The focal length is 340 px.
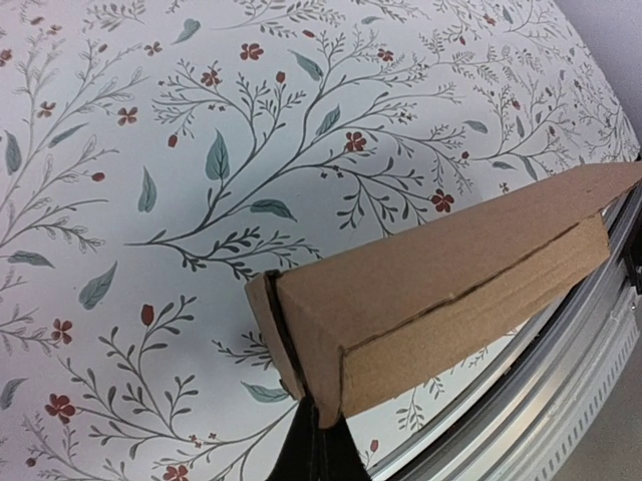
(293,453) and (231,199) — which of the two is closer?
(293,453)

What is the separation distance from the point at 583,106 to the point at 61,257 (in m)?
0.544

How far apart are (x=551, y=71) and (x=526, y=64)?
55 millimetres

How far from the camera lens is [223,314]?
17.7cm

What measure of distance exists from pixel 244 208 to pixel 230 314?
0.059 m

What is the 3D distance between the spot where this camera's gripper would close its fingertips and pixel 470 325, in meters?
0.060

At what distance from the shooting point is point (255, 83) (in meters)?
0.206

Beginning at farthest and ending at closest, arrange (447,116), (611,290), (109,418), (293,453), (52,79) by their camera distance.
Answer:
1. (611,290)
2. (447,116)
3. (52,79)
4. (109,418)
5. (293,453)

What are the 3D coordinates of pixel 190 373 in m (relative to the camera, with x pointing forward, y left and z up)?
(0.166, 0.069, -0.074)

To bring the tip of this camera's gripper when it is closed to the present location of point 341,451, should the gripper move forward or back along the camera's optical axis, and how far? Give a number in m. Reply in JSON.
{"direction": "back", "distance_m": 0.028}

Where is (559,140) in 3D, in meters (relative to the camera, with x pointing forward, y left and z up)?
(0.290, -0.255, 0.100)

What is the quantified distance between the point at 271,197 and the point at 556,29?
496mm

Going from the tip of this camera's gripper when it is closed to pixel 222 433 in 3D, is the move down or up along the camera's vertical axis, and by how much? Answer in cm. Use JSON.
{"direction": "down", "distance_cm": 5.8}

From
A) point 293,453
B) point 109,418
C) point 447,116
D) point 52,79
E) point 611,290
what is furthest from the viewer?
point 611,290

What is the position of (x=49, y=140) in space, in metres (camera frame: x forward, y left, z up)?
(0.163, 0.167, 0.059)

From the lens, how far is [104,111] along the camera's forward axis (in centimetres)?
17.6

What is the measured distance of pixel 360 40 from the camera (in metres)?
0.237

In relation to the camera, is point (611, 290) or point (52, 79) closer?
point (52, 79)

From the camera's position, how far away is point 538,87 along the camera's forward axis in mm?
297

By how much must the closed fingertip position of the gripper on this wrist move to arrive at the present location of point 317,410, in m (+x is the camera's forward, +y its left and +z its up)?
(-0.010, 0.000, 0.006)

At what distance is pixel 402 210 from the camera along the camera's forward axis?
218 mm

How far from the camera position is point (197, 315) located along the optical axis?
0.173 m

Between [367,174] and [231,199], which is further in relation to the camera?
[367,174]

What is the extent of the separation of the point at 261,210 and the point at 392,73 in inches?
5.87

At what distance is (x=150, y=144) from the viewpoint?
0.181 m

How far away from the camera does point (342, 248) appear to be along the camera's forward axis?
0.663 feet

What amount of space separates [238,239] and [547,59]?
41.8cm
